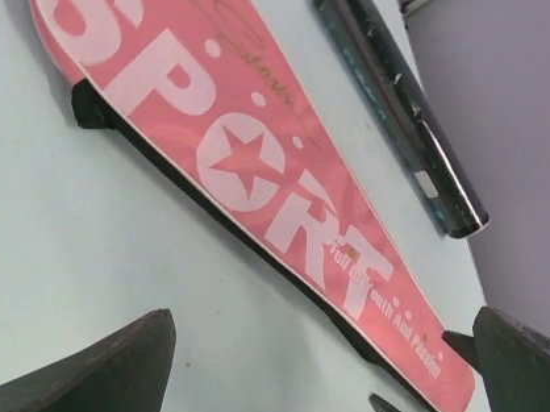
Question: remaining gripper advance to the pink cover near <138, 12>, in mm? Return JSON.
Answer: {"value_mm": 380}

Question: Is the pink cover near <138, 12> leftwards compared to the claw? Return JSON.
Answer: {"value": true}

